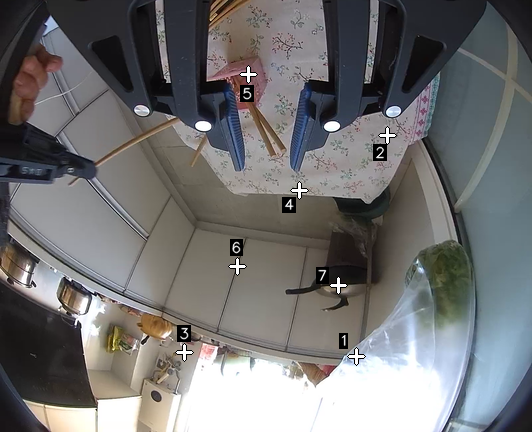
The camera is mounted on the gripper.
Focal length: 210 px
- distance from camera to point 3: 137.7 cm
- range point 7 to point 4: 47.3 cm
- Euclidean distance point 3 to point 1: 176.0 cm
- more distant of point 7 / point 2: point 7
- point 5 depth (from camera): 25.7 cm
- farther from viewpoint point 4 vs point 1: point 4
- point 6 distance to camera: 124.2 cm
